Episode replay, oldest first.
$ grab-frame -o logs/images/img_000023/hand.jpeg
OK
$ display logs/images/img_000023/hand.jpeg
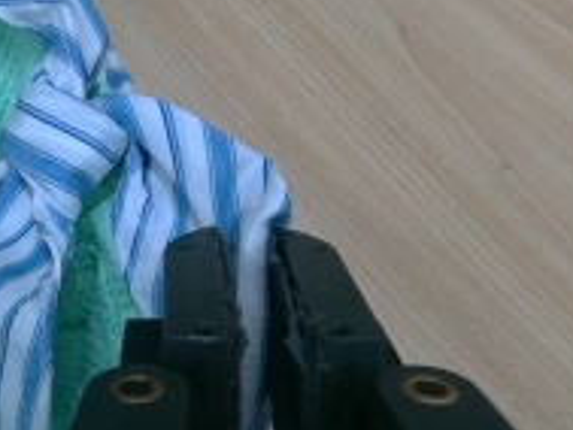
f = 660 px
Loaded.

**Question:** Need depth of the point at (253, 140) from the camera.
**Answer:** Approximately 20.3 centimeters

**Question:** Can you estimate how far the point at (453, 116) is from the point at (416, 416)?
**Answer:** Approximately 16.5 centimeters

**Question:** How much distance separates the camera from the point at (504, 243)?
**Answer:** Approximately 20.4 centimeters

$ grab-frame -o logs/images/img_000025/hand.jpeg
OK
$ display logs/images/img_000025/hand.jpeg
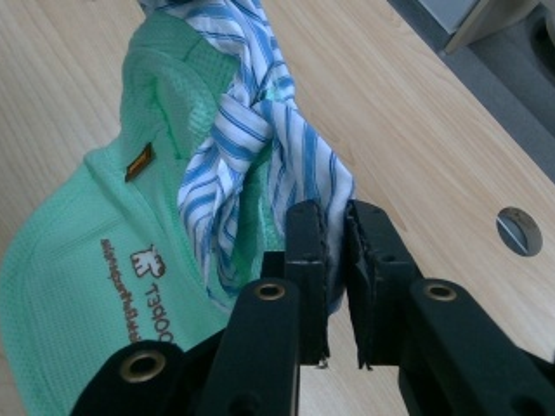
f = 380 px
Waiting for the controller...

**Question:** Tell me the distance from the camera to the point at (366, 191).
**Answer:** Approximately 31.5 centimeters

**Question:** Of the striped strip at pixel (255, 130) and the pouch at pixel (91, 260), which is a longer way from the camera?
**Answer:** The pouch

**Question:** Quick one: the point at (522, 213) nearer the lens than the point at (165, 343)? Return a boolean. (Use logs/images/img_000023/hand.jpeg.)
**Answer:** False

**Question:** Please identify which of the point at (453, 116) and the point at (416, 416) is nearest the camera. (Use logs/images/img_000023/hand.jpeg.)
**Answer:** The point at (416, 416)

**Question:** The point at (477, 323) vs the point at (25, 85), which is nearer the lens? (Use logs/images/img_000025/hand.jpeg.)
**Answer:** The point at (477, 323)

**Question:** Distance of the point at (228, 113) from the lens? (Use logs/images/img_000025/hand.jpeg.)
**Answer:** Approximately 10.5 centimeters

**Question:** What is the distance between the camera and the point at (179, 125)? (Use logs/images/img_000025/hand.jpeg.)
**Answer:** Approximately 16.1 centimeters

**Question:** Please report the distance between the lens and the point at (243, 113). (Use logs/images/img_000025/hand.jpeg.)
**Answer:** Approximately 10.4 centimeters

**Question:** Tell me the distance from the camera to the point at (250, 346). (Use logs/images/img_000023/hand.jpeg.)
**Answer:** Approximately 8.8 centimeters

